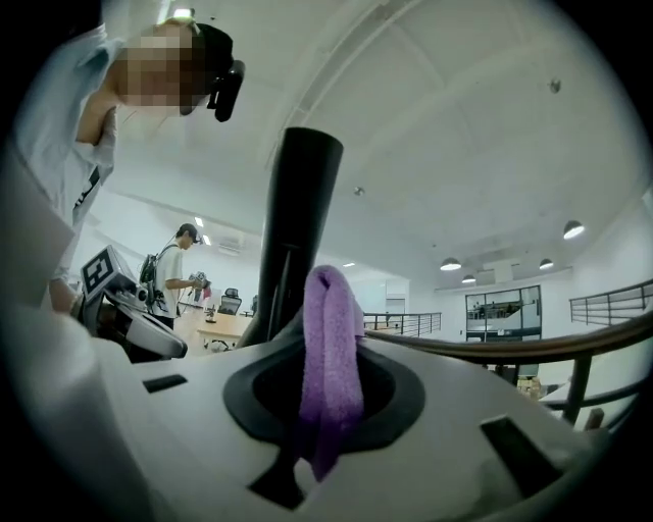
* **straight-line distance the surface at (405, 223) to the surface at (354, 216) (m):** 1.34
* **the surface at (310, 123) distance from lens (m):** 1.89
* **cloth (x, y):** (332, 347)
